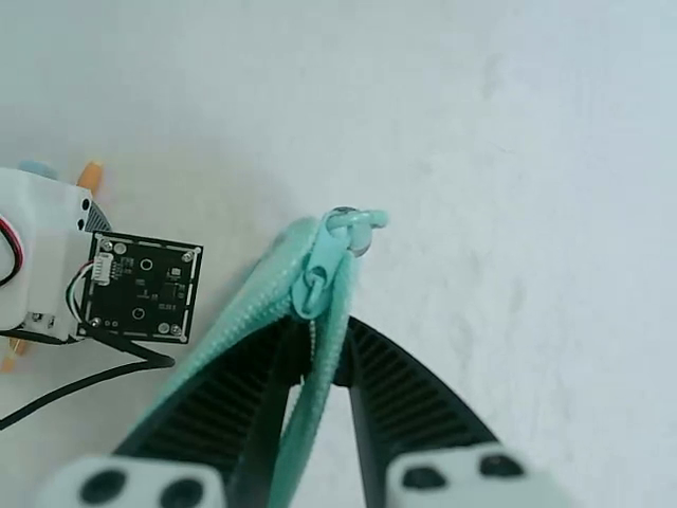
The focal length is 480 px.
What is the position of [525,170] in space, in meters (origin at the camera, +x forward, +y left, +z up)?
(0.308, -0.113, 0.054)

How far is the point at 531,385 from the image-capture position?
300mm

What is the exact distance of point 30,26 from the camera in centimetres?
29.6

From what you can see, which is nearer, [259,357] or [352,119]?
[259,357]

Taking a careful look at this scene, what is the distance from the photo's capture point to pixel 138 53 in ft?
0.978

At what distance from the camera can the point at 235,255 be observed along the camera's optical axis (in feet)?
0.973

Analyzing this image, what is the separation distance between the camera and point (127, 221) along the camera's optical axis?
0.958ft

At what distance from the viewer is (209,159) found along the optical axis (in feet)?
0.975

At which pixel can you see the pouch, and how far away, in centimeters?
[245, 326], 12.7 centimeters

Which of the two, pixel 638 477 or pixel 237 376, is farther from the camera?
pixel 638 477

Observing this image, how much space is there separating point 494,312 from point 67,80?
0.993ft

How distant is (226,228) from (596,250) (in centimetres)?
23.5

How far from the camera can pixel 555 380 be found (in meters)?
0.301

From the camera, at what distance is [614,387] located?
301mm

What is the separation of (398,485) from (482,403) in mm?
245

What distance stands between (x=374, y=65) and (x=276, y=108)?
0.069 metres

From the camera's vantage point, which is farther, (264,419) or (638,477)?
(638,477)

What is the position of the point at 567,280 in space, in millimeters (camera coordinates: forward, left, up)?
(306, -139, -17)
